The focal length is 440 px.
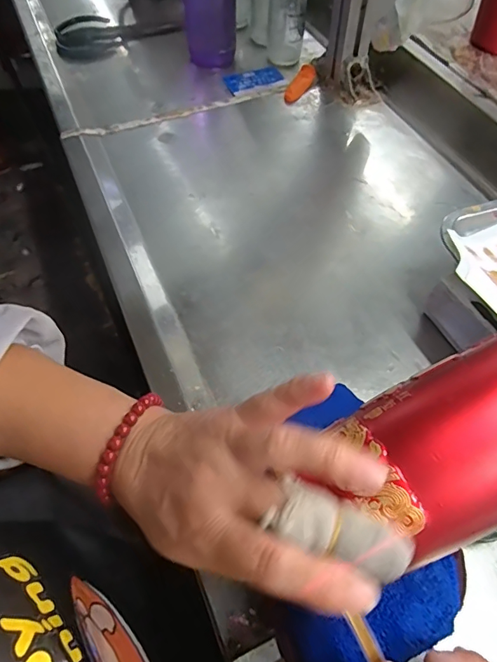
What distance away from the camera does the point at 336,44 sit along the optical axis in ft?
1.911

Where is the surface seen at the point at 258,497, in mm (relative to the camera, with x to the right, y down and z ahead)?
(4, 73, 192)

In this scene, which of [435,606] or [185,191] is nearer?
[435,606]

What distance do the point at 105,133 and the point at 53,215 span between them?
21.4cm

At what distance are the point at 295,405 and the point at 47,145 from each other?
841 millimetres

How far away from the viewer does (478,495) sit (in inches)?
8.54

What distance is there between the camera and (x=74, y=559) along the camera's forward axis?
1.024 ft

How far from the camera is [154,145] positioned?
578mm

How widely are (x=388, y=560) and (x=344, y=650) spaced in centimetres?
8.2

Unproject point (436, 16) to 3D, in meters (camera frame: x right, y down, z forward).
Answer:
(0.286, -0.480, 0.671)

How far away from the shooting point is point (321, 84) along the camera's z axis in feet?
2.014

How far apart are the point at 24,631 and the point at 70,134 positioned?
529 mm

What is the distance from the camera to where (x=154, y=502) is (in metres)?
0.217

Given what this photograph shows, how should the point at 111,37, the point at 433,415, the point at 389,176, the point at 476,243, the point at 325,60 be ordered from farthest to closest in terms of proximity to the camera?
1. the point at 111,37
2. the point at 325,60
3. the point at 389,176
4. the point at 476,243
5. the point at 433,415

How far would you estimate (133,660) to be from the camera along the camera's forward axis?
0.979 feet

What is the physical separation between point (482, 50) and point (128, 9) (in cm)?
58.4

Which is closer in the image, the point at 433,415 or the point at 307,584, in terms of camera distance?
the point at 307,584

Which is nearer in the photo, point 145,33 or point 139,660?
point 139,660

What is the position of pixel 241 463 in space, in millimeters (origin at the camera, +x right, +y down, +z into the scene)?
(-3, 61, 202)

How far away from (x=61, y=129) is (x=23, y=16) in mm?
332

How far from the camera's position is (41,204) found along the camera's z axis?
728 millimetres

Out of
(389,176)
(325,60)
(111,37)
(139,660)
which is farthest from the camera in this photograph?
(111,37)

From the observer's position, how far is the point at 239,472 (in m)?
0.201
